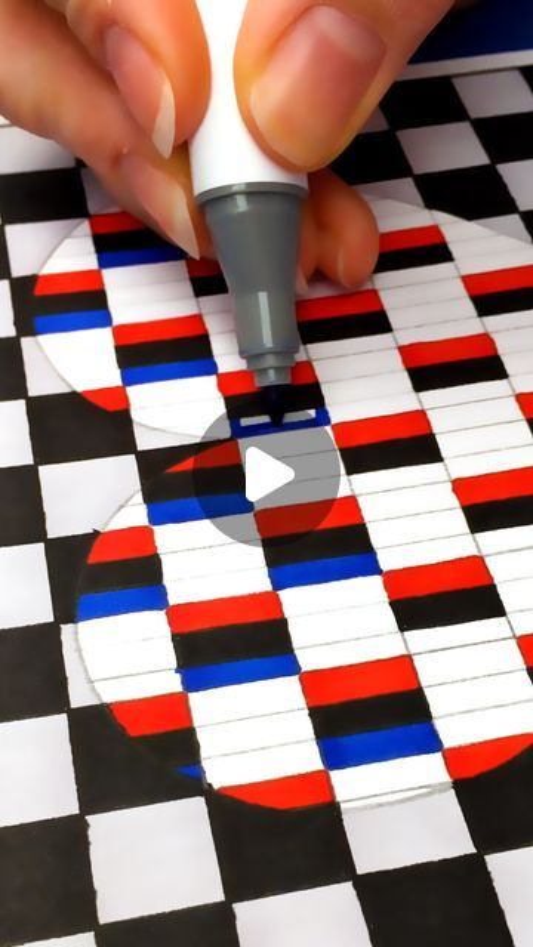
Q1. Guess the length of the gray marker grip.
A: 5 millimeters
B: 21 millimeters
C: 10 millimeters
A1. B

